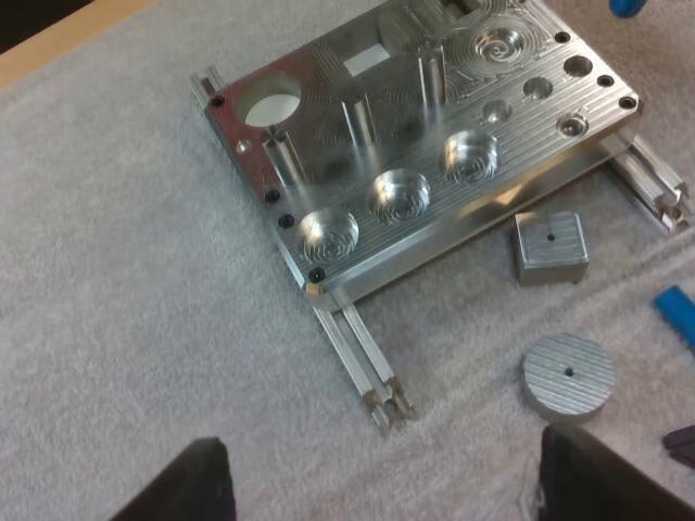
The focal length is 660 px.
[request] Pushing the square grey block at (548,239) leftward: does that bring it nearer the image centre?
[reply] yes
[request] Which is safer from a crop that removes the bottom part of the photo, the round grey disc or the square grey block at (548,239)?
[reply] the square grey block
